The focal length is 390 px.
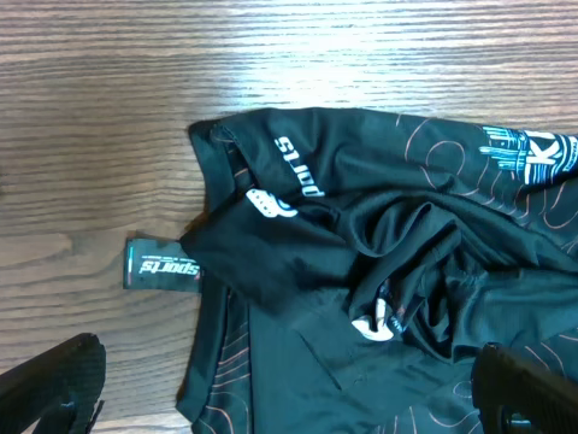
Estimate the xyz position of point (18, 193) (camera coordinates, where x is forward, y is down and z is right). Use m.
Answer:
(0.205, -0.012, -0.142)

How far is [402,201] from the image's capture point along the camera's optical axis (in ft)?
0.720

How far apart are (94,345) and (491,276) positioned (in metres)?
0.224

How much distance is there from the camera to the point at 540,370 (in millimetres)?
74

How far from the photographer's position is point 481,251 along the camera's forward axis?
0.789ft

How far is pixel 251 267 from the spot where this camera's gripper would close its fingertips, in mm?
126

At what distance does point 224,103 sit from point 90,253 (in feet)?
0.367

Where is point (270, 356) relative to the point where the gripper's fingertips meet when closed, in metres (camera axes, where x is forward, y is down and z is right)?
(0.148, 0.052, -0.011)

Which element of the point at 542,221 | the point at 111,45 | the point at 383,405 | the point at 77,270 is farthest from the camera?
the point at 383,405

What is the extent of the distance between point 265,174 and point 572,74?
0.196 m

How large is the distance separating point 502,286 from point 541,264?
37 millimetres

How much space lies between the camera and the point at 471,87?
0.227 metres

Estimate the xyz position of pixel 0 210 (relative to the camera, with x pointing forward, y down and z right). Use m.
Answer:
(0.206, -0.004, -0.153)

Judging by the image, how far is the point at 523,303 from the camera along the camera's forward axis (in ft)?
0.793

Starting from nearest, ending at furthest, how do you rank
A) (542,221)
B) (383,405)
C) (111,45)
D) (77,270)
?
(111,45) < (77,270) < (542,221) < (383,405)

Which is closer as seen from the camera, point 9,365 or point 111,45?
point 111,45

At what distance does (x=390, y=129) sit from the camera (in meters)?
0.223

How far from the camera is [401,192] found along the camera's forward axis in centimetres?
22.3

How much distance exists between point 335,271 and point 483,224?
0.094 m

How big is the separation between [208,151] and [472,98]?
6.14 inches

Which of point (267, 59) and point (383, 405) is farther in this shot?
point (383, 405)

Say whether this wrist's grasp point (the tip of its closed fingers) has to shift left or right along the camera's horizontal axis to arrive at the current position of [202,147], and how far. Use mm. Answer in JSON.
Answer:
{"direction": "left", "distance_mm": 46}

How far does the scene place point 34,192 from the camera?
0.677 feet

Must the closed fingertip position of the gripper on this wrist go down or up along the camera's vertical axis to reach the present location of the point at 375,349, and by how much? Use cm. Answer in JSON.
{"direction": "down", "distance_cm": 5.1}

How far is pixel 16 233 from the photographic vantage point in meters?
0.210

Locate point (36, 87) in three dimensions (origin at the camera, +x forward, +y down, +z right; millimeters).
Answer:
(195, -65, -126)

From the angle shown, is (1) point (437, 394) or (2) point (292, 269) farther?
(1) point (437, 394)
